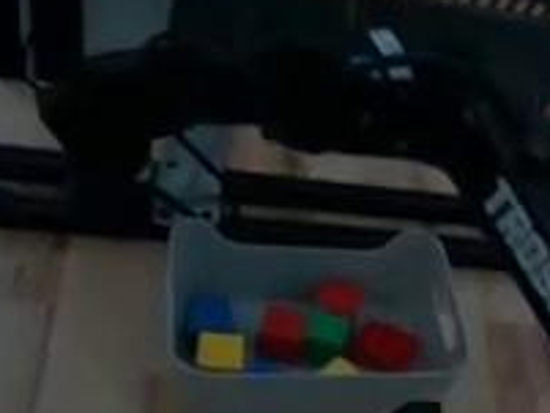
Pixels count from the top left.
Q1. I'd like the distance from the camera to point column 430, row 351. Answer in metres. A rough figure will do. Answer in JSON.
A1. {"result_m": 0.64}

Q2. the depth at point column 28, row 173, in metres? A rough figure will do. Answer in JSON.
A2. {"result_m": 0.76}

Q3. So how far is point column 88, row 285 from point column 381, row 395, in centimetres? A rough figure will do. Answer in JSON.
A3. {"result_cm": 24}

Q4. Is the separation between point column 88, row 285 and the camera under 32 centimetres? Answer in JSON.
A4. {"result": false}

